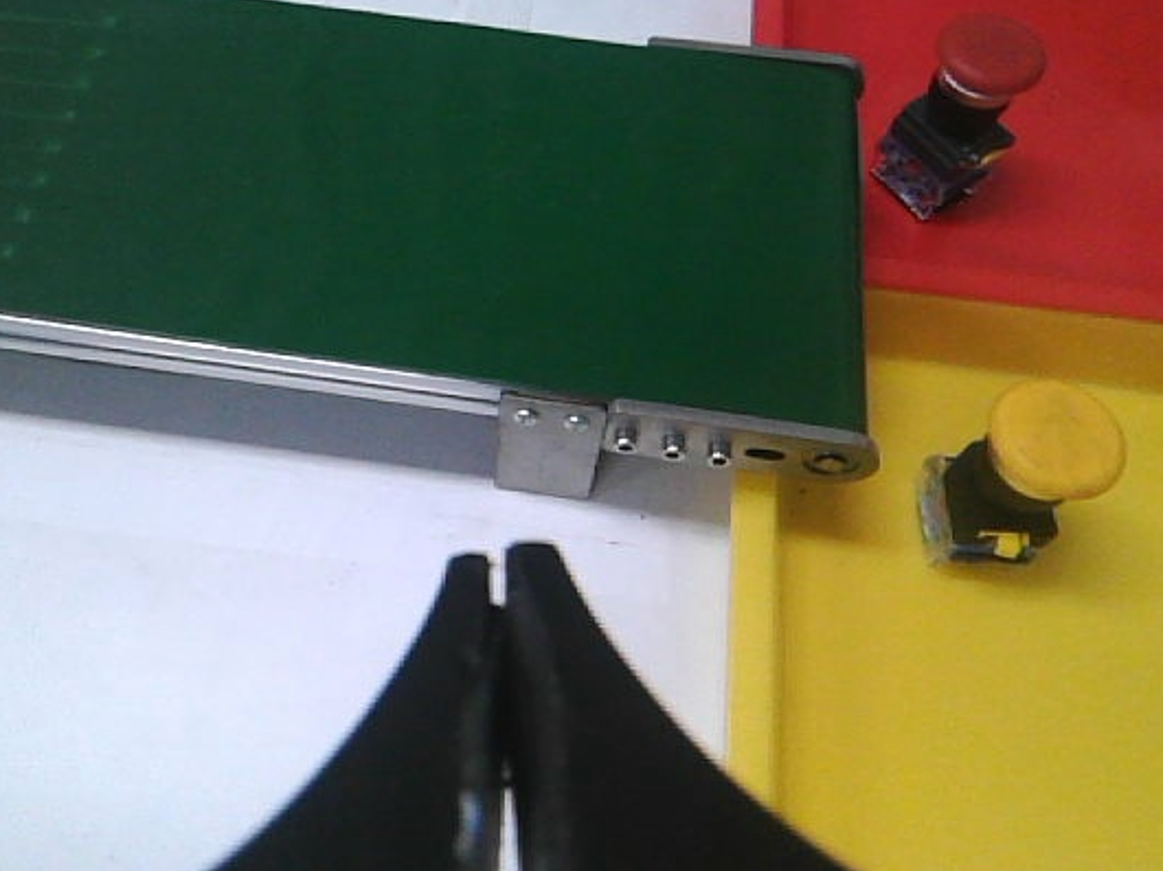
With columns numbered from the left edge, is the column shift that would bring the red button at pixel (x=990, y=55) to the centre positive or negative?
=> Negative
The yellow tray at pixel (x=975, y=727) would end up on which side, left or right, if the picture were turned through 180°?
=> Left
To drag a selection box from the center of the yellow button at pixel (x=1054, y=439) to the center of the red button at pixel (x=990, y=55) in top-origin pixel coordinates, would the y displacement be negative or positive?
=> Negative
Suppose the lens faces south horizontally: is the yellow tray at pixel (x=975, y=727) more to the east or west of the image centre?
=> West
